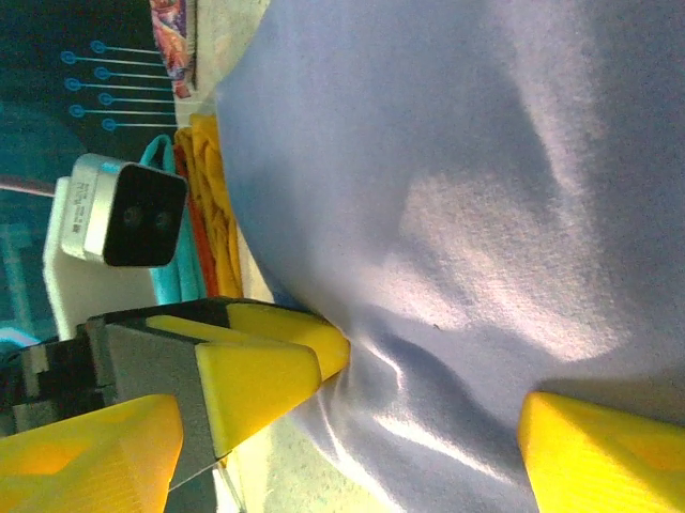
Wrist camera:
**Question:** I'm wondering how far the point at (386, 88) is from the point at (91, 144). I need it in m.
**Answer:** 0.639 metres

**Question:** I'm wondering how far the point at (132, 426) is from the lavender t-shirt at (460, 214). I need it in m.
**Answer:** 0.085 metres

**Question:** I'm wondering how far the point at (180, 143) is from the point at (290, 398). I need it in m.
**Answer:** 0.300 metres

